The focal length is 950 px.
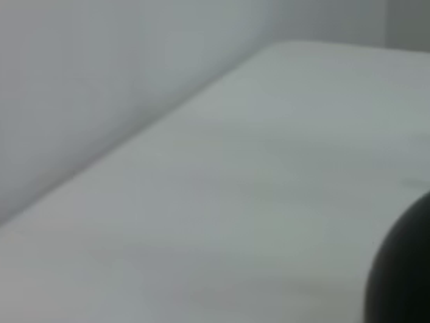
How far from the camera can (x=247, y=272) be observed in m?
0.461

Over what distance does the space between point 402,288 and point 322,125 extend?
1.064 ft

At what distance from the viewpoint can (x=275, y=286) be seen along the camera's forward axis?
1.468 ft

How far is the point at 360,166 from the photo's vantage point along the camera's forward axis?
569 mm

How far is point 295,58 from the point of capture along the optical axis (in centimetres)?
76.4

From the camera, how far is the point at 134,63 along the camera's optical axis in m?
0.621

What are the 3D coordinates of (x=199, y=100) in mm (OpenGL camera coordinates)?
(-10, 43, -685)

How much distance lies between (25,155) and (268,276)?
167 millimetres

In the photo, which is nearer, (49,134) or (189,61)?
(49,134)

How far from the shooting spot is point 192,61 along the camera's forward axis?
2.247 ft

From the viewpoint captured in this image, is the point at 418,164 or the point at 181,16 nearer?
the point at 418,164

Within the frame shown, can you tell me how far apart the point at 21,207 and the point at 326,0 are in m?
0.418

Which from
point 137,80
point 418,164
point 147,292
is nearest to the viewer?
point 147,292

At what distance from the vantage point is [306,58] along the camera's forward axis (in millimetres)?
763

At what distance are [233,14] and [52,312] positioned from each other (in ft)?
1.140

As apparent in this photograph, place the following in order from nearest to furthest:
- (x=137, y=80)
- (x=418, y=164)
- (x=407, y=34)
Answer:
(x=418, y=164) → (x=137, y=80) → (x=407, y=34)

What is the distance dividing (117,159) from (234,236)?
0.413 ft

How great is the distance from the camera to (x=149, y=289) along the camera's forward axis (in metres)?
0.451

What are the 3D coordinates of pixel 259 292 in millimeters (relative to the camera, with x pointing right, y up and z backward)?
(21, -62, -442)

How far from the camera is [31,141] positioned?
0.544 m

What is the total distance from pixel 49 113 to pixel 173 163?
3.24 inches

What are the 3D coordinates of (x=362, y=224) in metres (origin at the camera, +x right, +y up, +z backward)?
(0.078, -0.033, -0.501)

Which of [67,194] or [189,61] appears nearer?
[67,194]
